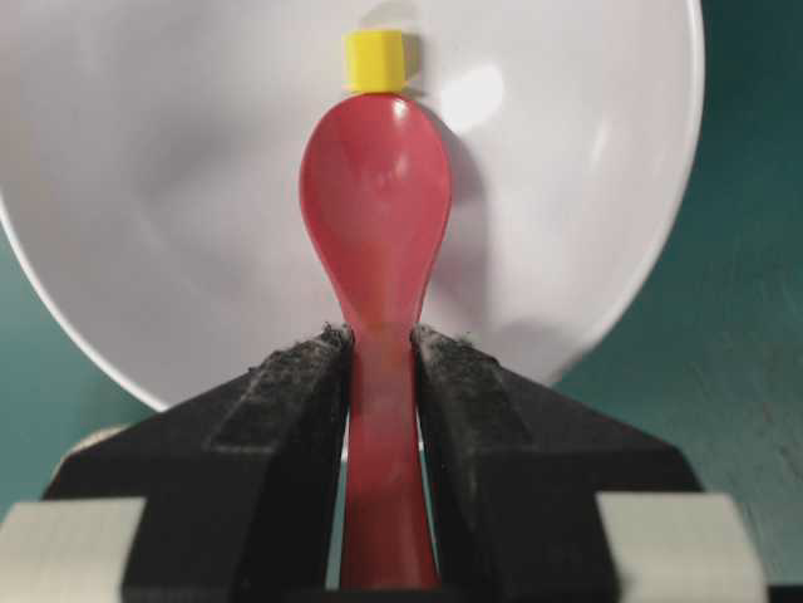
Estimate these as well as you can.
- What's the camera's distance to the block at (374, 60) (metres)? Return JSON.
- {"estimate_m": 0.206}
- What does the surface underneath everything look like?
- A dark green surface
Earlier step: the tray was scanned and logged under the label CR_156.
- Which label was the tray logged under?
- CR_156
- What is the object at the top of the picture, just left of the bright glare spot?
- It is a small yellow block.
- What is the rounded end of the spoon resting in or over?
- The rounded end of the spoon is in or over the white bowl.
